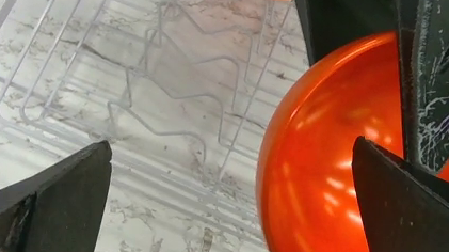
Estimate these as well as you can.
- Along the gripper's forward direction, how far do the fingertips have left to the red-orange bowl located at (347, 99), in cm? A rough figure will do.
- That'd be 3cm.
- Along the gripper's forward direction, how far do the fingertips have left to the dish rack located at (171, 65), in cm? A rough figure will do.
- That'd be 20cm.
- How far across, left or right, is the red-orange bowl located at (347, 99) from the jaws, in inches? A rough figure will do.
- Just about 2in to the right.
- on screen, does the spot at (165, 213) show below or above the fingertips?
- The spot at (165, 213) appears below the fingertips in the shot.
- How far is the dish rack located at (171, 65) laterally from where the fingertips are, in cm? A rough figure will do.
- Roughly 6cm to the left.
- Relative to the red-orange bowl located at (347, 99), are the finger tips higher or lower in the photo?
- In the photo, the finger tips appear lower than the red-orange bowl located at (347, 99).
